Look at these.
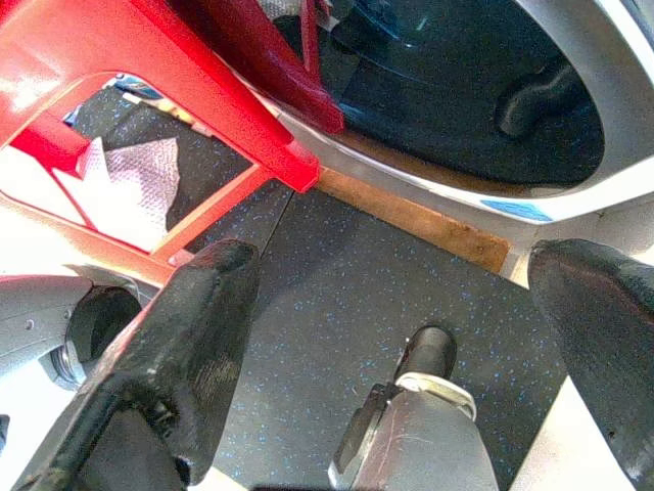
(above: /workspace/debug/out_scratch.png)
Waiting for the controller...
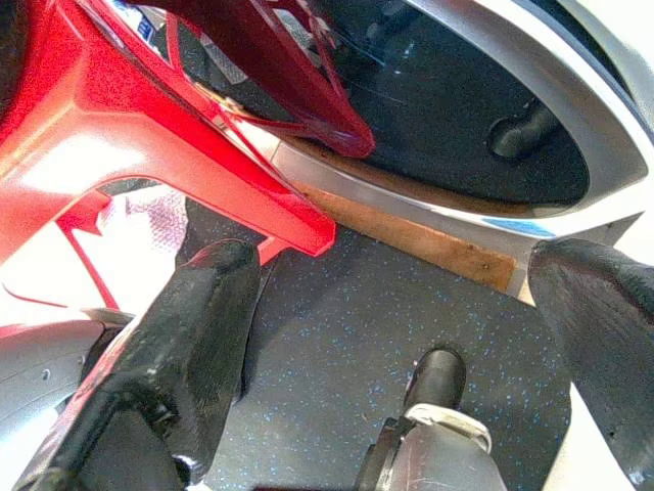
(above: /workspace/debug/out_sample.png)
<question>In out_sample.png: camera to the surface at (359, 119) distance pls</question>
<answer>Roughly 55.7cm from the viewpoint.</answer>
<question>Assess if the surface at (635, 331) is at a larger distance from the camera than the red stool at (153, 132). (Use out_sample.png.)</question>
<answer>no</answer>
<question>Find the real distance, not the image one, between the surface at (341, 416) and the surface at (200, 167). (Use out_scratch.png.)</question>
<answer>Approximately 46.1cm.</answer>
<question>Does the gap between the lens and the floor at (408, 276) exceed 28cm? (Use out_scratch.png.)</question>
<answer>yes</answer>
